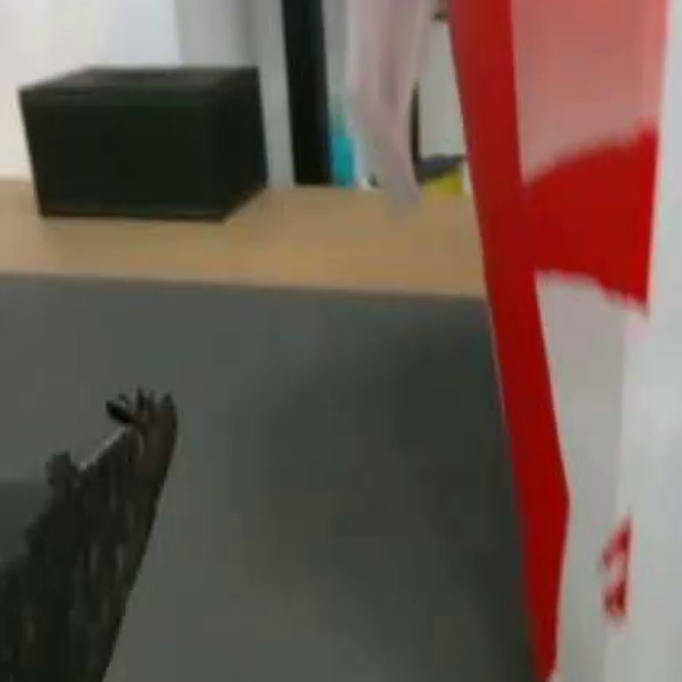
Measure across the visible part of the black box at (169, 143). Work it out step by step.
Actual span ~ 22.9 cm
Opposite edges: (28, 143), (264, 143)
Span in pixels = 264 - 28 = 236 px
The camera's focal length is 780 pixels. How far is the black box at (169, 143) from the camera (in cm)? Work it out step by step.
Depth = focal length * actual span / span in pixels = 780 * 22.9 / 236 = 75.7 cm
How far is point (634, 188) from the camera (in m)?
0.19
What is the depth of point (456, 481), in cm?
40.3
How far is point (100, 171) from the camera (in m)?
0.76
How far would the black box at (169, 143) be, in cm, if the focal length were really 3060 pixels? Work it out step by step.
Depth = focal length * actual span / span in pixels = 3060 * 22.9 / 236 = 296.9 cm
